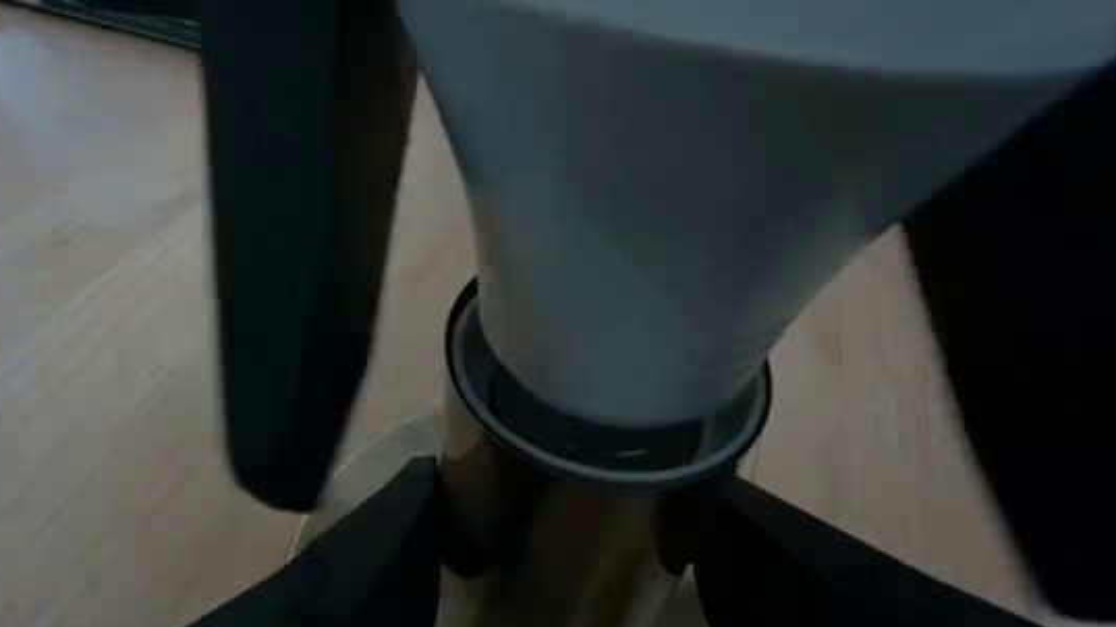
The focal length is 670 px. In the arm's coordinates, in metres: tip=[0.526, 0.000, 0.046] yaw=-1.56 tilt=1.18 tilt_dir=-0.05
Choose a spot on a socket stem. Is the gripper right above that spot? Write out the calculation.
Socket stem: at (561, 603)
Spot straight below the gripper: (525, 622)
Gap right in the picture: about -0.002 m
Gap up in the picture: about -0.019 m (measured parallel to the ground, though from here the point appears above the landing spot)
Picture right, in the arm's axes = (cos(yaw), sin(yaw)) = (cos(-1.56), sin(-1.56)) = (0.011, -1.000)
Picture up, in the arm's axes = (-sin(yaw), cos(yaw)) = (1.000, 0.011)
Move = gap right * picture right + gap up * picture up = -0.002 * (0.011, -1.000) + (-0.019) * (1.000, 0.011) = (-0.019, 0.002) m
Target = tip + move = (0.526, 0.000) + (-0.019, 0.002) = (0.507, 0.002) m
Length of the move = sqrt((-0.019)^2 + 0.002^2) = 0.019 m
Lined up (within 0.02 m)? 0.019 < 0.02, so yes
